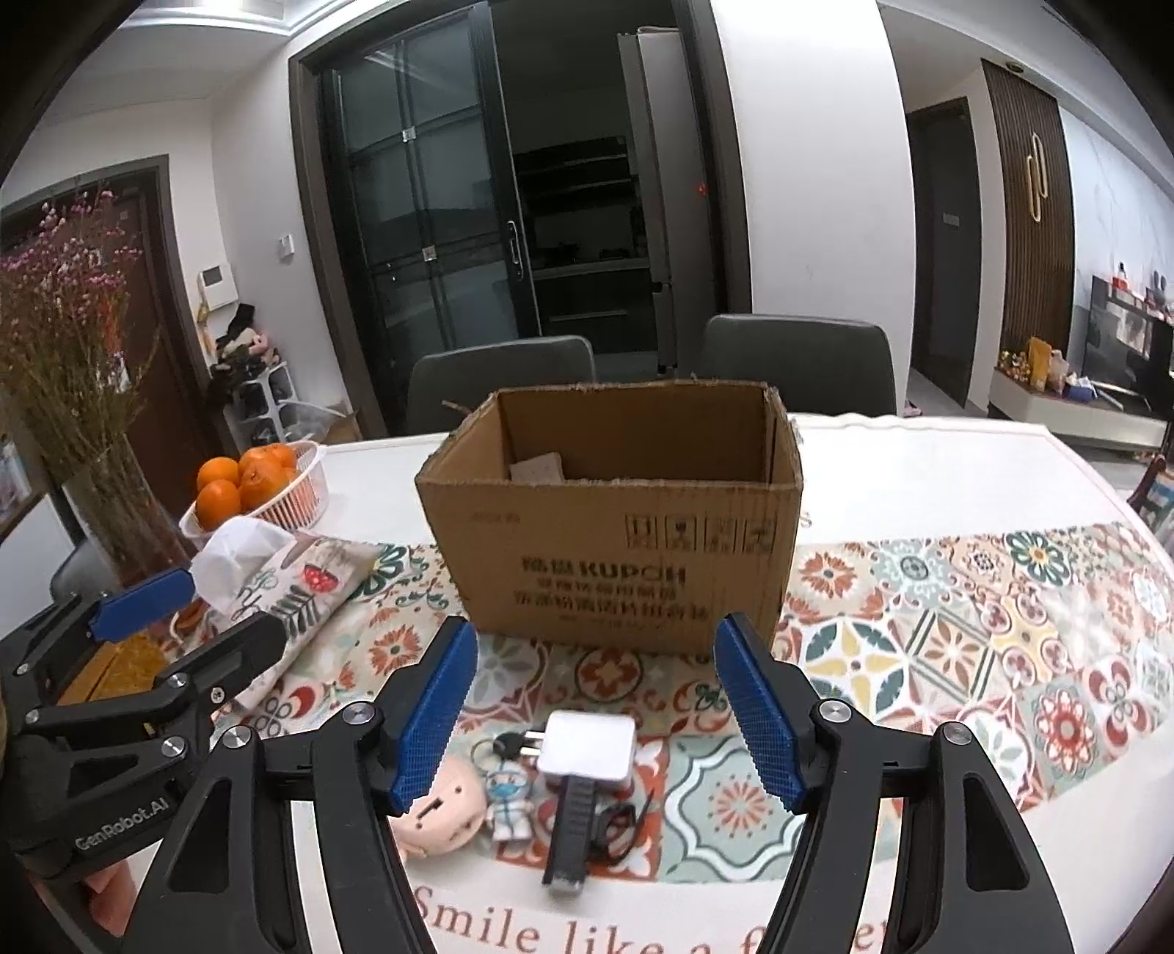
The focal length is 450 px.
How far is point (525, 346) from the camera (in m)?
0.730
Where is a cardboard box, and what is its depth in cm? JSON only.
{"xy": [670, 525], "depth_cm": 23.7}
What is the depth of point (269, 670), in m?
0.292
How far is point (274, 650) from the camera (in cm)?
11.5
